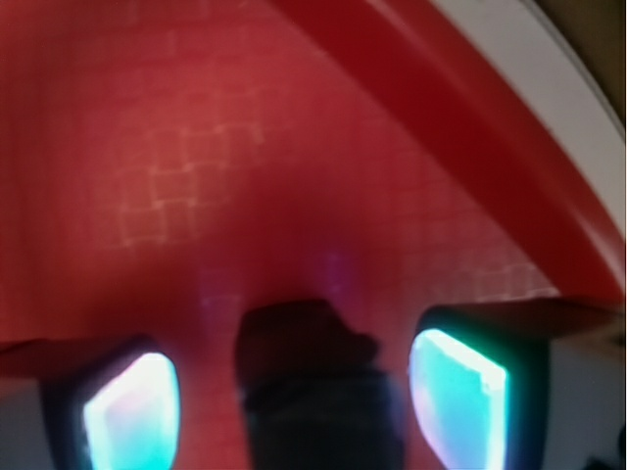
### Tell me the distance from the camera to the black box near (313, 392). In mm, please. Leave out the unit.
40

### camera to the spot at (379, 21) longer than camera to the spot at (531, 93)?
No.

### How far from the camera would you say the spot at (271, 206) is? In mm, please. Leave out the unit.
79

